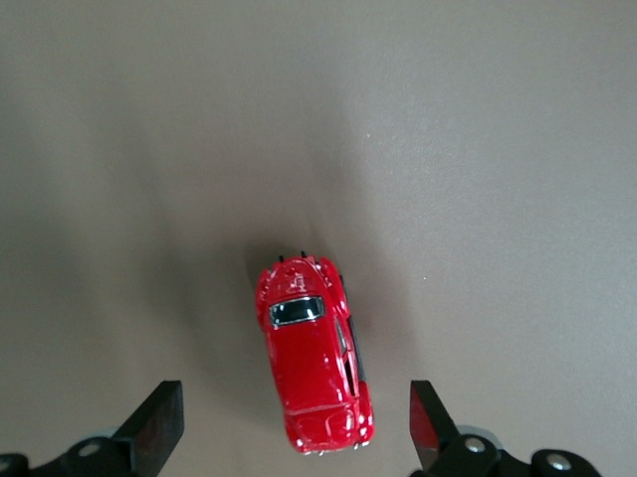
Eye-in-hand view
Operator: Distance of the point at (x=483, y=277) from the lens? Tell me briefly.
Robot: Looks like 16.2 centimeters.
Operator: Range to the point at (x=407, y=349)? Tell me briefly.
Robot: Roughly 16.9 centimeters.
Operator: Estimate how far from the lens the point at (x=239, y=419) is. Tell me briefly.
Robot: Its depth is about 18.0 centimeters.
